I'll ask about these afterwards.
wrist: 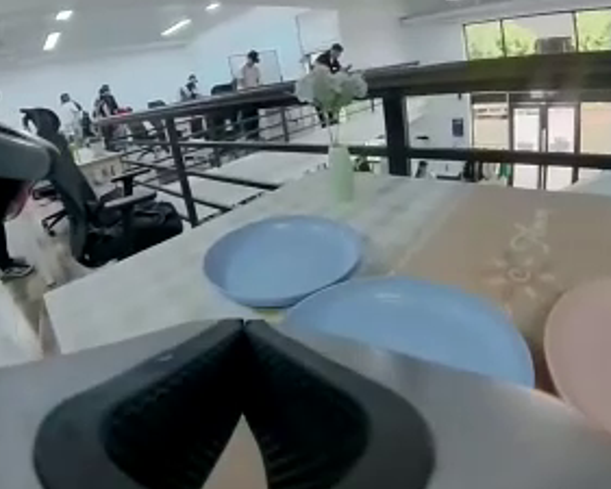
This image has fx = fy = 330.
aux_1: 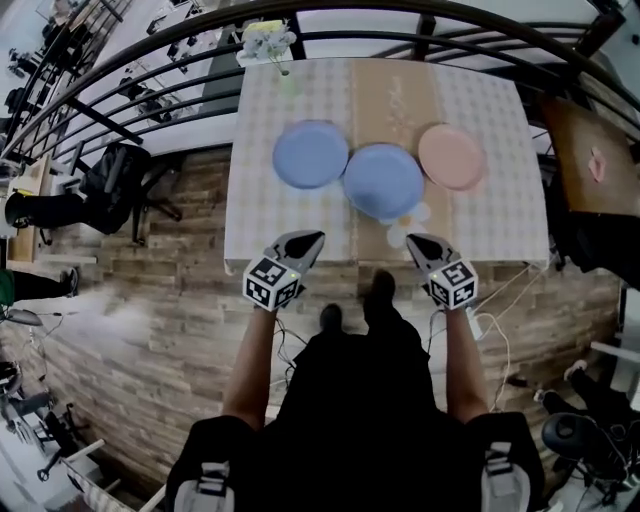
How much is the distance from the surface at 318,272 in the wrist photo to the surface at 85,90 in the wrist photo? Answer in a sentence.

A straight line from the surface at 318,272 in the wrist photo to the surface at 85,90 in the wrist photo would be 4.803m long.

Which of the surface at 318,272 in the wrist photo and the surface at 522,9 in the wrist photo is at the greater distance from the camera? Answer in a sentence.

Of the surface at 318,272 in the wrist photo and the surface at 522,9 in the wrist photo, the camera is farther from the surface at 522,9 in the wrist photo.

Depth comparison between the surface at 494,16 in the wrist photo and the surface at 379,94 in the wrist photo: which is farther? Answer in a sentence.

Checking the surface at 494,16 in the wrist photo against the surface at 379,94 in the wrist photo, the farther from the camera turns out to be the surface at 494,16 in the wrist photo.

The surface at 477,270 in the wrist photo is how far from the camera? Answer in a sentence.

Relative to the camera, the surface at 477,270 in the wrist photo sits at a depth of 0.456m.

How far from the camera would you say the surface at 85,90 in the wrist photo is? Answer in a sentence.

Along the camera's viewing axis, the surface at 85,90 in the wrist photo is 3.556m out.

